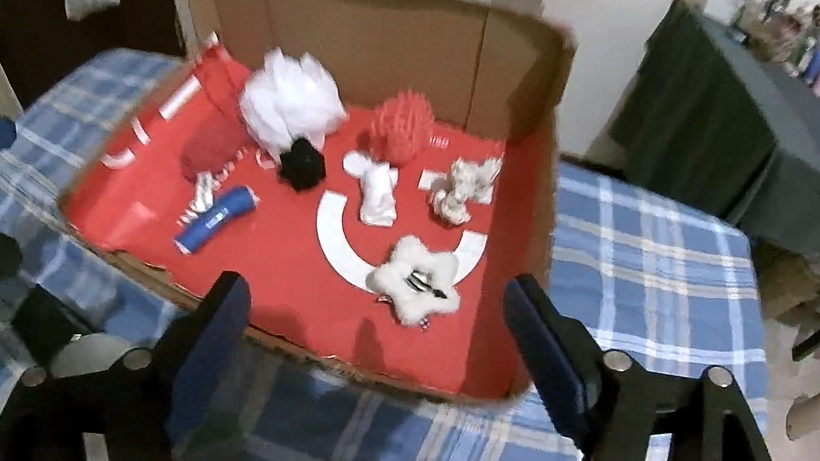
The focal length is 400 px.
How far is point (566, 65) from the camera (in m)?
0.281
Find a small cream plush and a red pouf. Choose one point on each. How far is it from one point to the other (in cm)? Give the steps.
Small cream plush: pixel (460, 187), depth ≈ 29.7 cm
Red pouf: pixel (400, 133), depth ≈ 32.0 cm
Difference across the image ≈ 6.2 cm
Depth difference = 32.0 - 29.7 = 2.3 cm
Total distance = sqrt(difference across the image^2 + depth difference^2) = sqrt(6.2^2 + 2.3^2) = 6.6 cm
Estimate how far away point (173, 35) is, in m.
1.561
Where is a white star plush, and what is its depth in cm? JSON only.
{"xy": [415, 271], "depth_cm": 27.0}
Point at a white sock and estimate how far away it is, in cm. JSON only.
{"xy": [377, 194], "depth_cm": 30.9}
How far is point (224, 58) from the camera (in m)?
0.413
